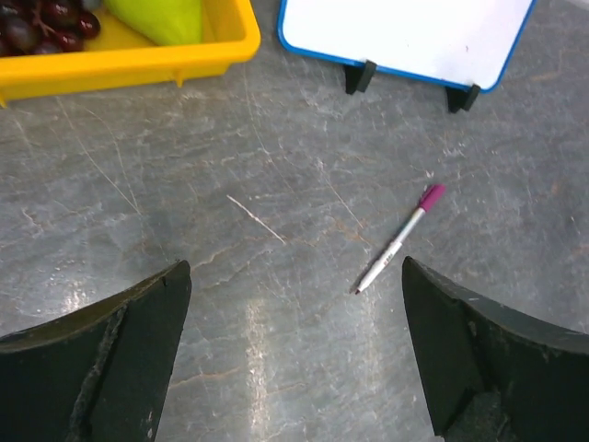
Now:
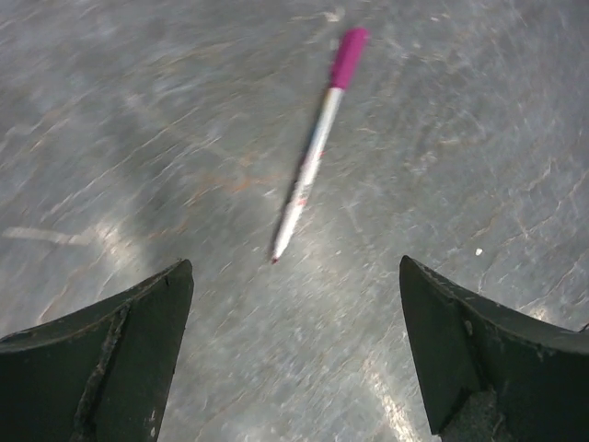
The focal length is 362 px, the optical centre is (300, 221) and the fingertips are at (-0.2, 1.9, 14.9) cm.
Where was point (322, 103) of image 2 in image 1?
[411, 215]
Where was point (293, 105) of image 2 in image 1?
[395, 207]
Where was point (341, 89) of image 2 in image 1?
[424, 211]
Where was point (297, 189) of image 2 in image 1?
[385, 253]
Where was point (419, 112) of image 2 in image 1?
[459, 247]
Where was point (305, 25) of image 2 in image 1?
[414, 171]
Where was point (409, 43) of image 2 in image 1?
[462, 206]
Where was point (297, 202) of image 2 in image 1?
[383, 261]
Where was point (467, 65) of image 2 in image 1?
[490, 234]
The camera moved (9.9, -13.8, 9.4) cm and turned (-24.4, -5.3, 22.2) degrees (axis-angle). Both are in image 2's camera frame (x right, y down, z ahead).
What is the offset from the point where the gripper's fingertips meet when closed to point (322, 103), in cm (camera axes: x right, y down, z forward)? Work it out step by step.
In image 1: (411, 215)
Lens distortion: small
Without the rotation = (411, 215) rotated by (24.4, 5.3, -22.2) degrees = (421, -9)
Shift in y = -9 - 103 = -112 px
Pixels from centre = -9 - 221 = -230 px
Depth = (focal length * move down - pixels from centre * move ahead) / shift = (362 * (-13.8) - (-230) * 9.4) / (-112) = (-4995.6 - (-2162)) / (-112) = -2833.6 / (-112) = 25.3 cm
Right of the camera = (x - centre x) * depth / focal length = (322 - 300) * 25.3 / 362 = 1.5 cm
Down from the camera = (y - centre y) * depth / focal length = (103 - 221) * 25.3 / 362 = -8.2 cm
Offset = (right, down, depth) - fingertips = (1.5, -8.2, 25.3) - (-0.2, 1.9, 14.9) = (1.7, -10.1, 10.4) cm
Between the fingers? no
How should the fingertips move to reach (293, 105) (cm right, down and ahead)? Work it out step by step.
In image 1: (395, 207)
Lens distortion: small
Without the rotation = (395, 207) rotated by (24.4, 5.3, -22.2) degrees = (400, -11)
Shift in y = -11 - 105 = -116 px
Pixels from centre = -11 - 221 = -232 px
Depth = (focal length * move down - pixels from centre * move ahead) / shift = (362 * (-13.8) - (-232) * 9.4) / (-116) = (-4995.6 - (-2180.8)) / (-116) = -2814.8 / (-116) = 24.3 cm
Right of the camera = (x - centre x) * depth / focal length = (293 - 300) * 24.3 / 362 = -0.5 cm
Down from the camera = (y - centre y) * depth / focal length = (105 - 221) * 24.3 / 362 = -7.8 cm
Offset = (right, down, depth) - fingertips = (-0.5, -7.8, 24.3) - (-0.2, 1.9, 14.9) = (-0.3, -9.7, 9.4) cm
Between the fingers? no
